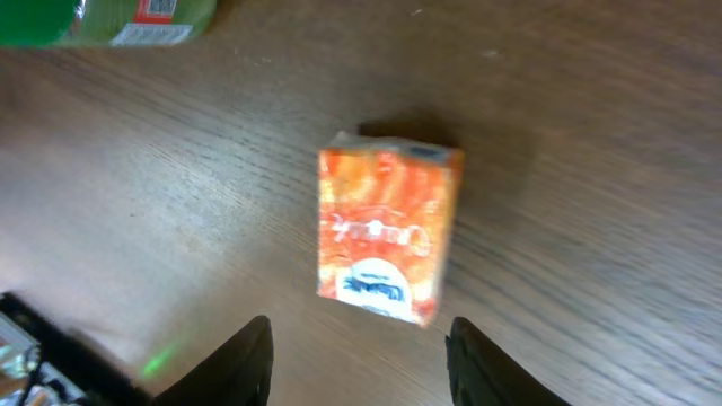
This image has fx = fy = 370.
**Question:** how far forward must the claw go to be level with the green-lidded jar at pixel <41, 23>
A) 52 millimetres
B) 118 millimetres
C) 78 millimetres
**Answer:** A

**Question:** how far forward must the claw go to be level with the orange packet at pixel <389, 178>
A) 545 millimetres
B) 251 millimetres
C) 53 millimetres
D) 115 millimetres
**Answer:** C

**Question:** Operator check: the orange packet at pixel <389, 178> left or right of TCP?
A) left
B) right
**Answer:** B

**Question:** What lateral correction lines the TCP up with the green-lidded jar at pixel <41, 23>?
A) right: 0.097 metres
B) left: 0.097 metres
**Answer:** B

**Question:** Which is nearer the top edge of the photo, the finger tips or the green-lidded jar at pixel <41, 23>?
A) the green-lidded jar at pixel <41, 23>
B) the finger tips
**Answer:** A

